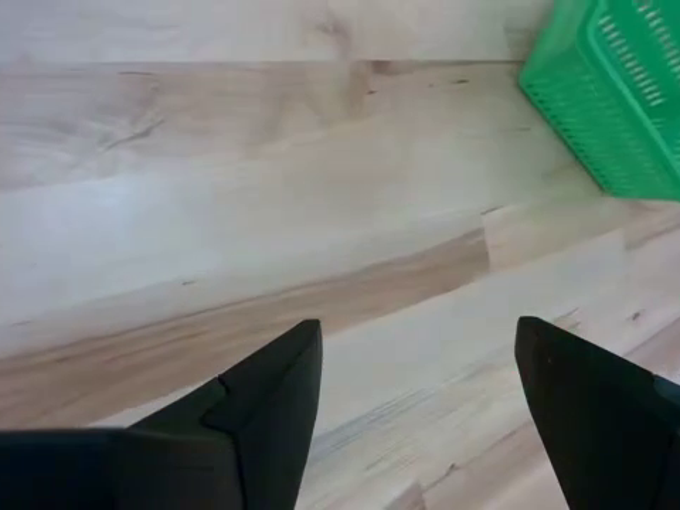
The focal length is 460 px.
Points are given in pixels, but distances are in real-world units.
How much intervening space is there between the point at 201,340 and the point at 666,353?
385 millimetres

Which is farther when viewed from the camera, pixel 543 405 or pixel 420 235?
pixel 420 235

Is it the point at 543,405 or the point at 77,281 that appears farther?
the point at 77,281

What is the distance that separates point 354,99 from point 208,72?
0.238ft

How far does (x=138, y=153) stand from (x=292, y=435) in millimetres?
148

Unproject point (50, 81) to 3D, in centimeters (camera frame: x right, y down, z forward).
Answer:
(-10.6, -6.4, 17.7)

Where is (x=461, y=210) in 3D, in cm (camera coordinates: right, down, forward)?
(7.2, -2.6, 26.8)

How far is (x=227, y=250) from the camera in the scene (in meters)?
0.203

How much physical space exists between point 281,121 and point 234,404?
173mm

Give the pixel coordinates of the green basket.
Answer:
(635, 92)

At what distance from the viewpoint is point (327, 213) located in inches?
8.91

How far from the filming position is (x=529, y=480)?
28.3cm

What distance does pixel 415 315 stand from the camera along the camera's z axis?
248 mm

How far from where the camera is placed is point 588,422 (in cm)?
7.2

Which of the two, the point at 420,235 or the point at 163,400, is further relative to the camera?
the point at 420,235

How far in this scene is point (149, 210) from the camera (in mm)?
190

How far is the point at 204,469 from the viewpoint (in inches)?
2.05

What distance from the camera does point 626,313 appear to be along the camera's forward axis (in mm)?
345
